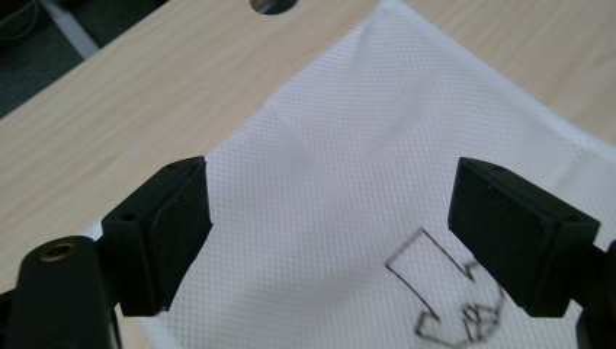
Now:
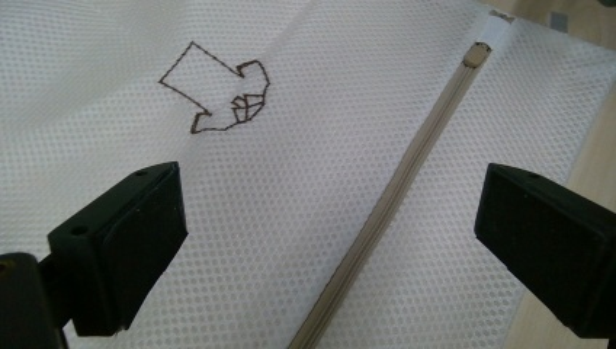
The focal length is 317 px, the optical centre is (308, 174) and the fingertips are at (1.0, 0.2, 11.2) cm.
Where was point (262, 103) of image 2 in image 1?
[496, 323]
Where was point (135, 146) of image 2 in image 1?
[356, 331]
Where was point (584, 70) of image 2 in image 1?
out of view
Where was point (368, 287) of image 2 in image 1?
out of view
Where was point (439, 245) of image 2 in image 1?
out of view
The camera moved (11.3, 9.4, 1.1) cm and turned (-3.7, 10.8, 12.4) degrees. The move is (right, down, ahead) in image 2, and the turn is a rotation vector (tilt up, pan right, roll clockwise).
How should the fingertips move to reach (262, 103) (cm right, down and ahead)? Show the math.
Same point in image 1: (496, 323)
Lens distortion: small
Corrected for the turn = (496, 323) rotated by (3.7, -10.8, -12.4) degrees = (441, 254)
Parallax in x = 441 - 262 = 179 px
Pixels from centre = 441 - 308 = 133 px
Depth = (focal length * move right - pixels from centre * move ahead) / parallax = (317 * 11.3 - 133 * 1.1) / 179 = (3582.1 - 146.3) / 179 = 3435.8 / 179 = 19.2 cm
Right of the camera = (x - centre x) * depth / focal length = (262 - 308) * 19.2 / 317 = -2.8 cm
Down from the camera = (y - centre y) * depth / focal length = (103 - 174) * 19.2 / 317 = -4.3 cm
Offset = (right, down, depth) - fingertips = (-2.8, -4.3, 19.2) - (1.0, 0.2, 11.2) = (-3.8, -4.5, 8.0) cm
If I closed now, would that point be between the fingertips? no
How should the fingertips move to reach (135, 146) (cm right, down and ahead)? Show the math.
Same point in image 1: (356, 331)
Lens distortion: small
Corrected for the turn = (356, 331) rotated by (3.7, -10.8, -12.4) degrees = (325, 297)
Parallax in x = 325 - 135 = 190 px
Pixels from centre = 325 - 308 = 17 px
Depth = (focal length * move right - pixels from centre * move ahead) / parallax = (317 * 11.3 - 17 * 1.1) / 190 = (3582.1 - 18.7) / 190 = 3563.4 / 190 = 18.8 cm
Right of the camera = (x - centre x) * depth / focal length = (135 - 308) * 18.8 / 317 = -10.3 cm
Down from the camera = (y - centre y) * depth / focal length = (146 - 174) * 18.8 / 317 = -1.7 cm
Offset = (right, down, depth) - fingertips = (-10.3, -1.7, 18.8) - (1.0, 0.2, 11.2) = (-11.3, -1.9, 7.6) cm
If I closed now, would that point be between the fingertips? no
